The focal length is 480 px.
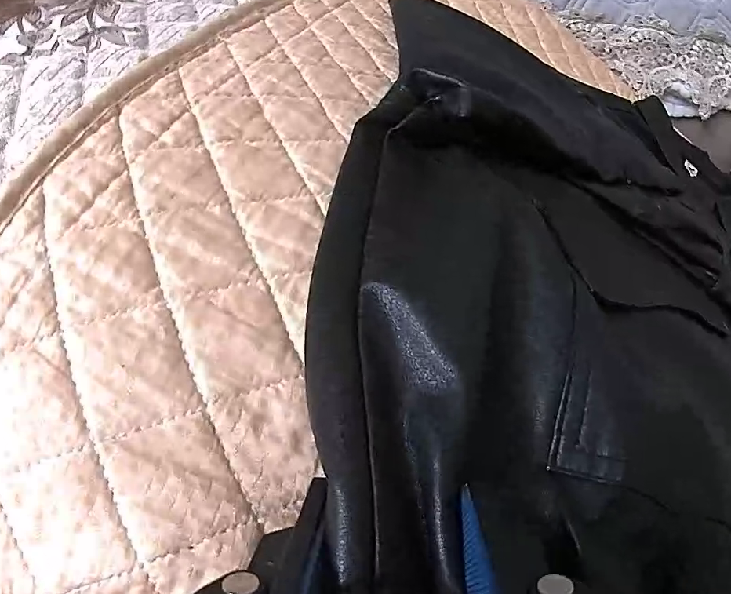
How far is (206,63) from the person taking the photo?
180mm

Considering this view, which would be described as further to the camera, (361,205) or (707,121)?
(707,121)

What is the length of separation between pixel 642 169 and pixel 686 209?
0.043m

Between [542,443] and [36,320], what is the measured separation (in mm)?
138

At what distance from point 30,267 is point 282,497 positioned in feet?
0.292

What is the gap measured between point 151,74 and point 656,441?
22.8cm

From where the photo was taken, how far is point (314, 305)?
12.5 cm

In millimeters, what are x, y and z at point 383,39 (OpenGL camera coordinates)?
(8, 160, -267)

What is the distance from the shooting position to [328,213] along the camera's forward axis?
14.6 centimetres

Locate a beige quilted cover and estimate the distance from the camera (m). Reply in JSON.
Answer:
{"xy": [105, 333], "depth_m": 0.105}

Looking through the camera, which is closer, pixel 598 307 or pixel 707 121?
pixel 598 307

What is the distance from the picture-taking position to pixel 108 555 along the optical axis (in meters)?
0.080

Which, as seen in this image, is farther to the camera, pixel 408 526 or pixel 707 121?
pixel 707 121

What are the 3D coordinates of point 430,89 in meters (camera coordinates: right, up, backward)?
(0.027, 0.091, -0.196)

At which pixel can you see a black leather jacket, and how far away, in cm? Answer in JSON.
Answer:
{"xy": [600, 379], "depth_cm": 14.0}

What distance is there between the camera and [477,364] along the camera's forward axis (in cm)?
12.3

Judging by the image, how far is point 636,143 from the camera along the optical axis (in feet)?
0.965

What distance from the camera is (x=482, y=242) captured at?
157mm

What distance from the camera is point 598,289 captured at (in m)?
0.187
